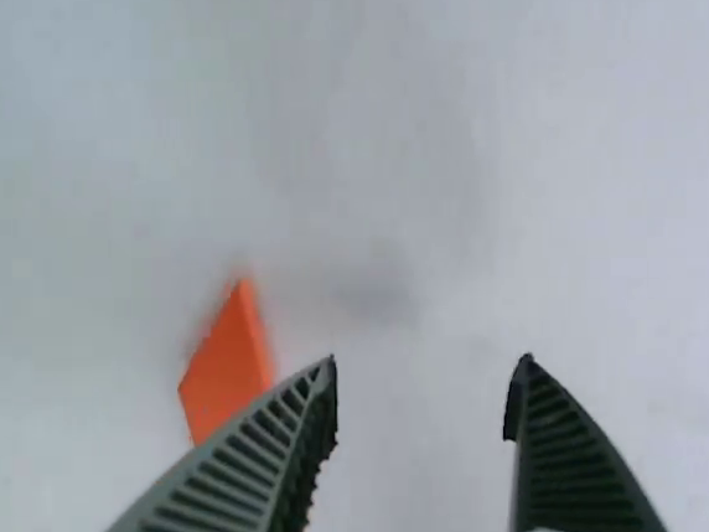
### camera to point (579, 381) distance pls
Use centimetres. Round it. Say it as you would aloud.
Fifteen centimetres.

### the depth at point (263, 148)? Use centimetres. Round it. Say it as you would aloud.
Fifteen centimetres.

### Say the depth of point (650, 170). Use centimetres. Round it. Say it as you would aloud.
Fourteen centimetres.

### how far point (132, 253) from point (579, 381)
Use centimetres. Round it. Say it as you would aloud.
Thirteen centimetres.

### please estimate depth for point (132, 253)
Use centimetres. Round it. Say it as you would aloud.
Fifteen centimetres.

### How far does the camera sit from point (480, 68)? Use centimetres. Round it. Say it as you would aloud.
Fourteen centimetres.

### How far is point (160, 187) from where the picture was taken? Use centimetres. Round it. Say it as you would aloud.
Fifteen centimetres.

